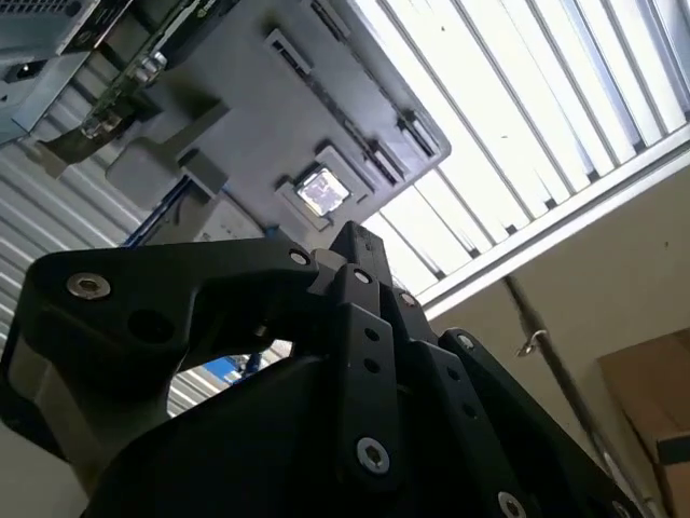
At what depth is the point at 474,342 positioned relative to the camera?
0.383 feet

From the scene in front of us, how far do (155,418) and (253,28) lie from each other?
0.302 m

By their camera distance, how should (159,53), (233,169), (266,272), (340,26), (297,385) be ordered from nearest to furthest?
(297,385) → (266,272) → (159,53) → (340,26) → (233,169)

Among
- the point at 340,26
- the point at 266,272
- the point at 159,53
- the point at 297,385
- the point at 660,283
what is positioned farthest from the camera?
the point at 660,283

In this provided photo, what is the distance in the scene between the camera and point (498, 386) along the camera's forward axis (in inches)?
3.94

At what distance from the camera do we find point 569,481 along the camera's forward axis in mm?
78

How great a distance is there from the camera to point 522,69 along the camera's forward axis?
0.321 metres

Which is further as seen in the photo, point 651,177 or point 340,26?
point 651,177

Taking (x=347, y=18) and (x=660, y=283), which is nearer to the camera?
(x=347, y=18)

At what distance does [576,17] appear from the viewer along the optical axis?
302 mm

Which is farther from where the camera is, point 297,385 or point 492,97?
point 492,97

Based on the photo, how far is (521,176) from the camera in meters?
0.366

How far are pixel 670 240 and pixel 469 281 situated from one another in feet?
3.275

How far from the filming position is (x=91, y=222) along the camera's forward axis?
1.298 feet

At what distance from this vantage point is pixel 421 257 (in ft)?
1.351

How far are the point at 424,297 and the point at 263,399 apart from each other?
375 mm

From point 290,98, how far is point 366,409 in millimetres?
299

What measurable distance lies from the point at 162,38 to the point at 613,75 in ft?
1.051

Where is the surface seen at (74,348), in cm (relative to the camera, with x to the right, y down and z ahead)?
(-4.1, 1.4, 6.5)

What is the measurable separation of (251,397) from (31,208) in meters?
0.423

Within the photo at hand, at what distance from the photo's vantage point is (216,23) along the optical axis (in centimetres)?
26.7

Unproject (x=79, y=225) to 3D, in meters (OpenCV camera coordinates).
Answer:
(-0.249, -0.031, 0.397)

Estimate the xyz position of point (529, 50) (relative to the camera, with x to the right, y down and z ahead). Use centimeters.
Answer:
(13.8, -15.5, 31.4)
